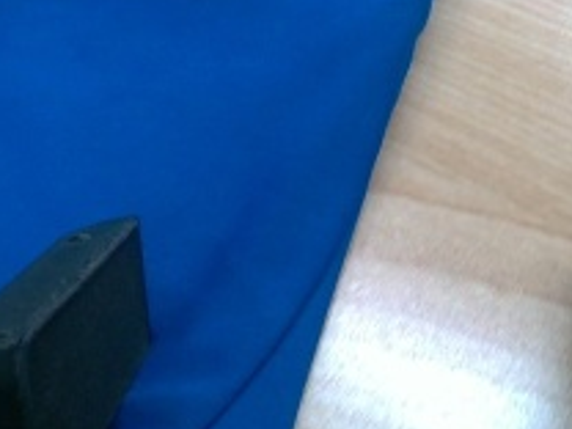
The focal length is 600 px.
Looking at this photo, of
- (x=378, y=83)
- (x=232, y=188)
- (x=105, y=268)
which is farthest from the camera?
(x=378, y=83)

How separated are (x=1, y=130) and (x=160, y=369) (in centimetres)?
5.6

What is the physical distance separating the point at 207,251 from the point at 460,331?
0.04 meters

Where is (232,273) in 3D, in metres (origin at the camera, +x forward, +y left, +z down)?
(0.095, 0.008, 0.009)

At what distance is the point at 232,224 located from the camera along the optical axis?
99 millimetres

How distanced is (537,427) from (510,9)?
9.4cm

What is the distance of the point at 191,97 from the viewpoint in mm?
114

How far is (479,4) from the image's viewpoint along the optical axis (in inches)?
5.42

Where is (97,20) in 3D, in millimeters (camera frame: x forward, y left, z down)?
(129, 39, -41)

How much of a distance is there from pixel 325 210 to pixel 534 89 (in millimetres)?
54

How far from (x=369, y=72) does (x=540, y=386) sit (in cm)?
6.8

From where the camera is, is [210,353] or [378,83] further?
[378,83]

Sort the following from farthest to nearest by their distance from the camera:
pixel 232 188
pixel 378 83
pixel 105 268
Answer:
pixel 378 83
pixel 232 188
pixel 105 268

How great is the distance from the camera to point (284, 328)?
0.337ft

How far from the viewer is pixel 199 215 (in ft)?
0.33

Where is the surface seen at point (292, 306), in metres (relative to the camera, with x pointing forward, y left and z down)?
(0.104, -0.001, 0.016)

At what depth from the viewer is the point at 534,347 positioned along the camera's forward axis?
98 millimetres

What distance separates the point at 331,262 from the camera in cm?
10.8

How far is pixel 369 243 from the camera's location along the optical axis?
0.362 ft

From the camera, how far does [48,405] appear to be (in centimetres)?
6.6

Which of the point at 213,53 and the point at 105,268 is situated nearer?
the point at 105,268
